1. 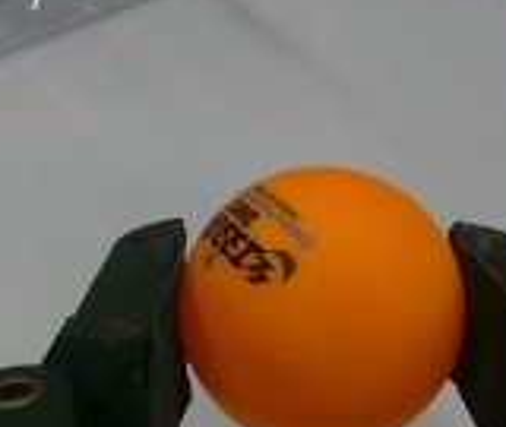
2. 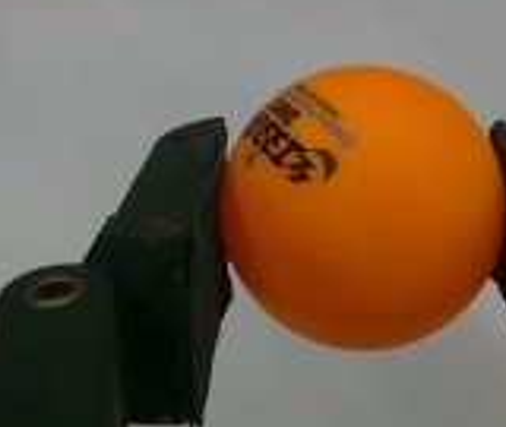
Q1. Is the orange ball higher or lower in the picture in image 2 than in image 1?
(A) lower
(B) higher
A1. (B) higher

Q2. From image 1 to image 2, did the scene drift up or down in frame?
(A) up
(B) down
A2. (A) up

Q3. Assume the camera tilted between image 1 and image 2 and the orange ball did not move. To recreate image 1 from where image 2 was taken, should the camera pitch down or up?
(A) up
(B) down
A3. (A) up

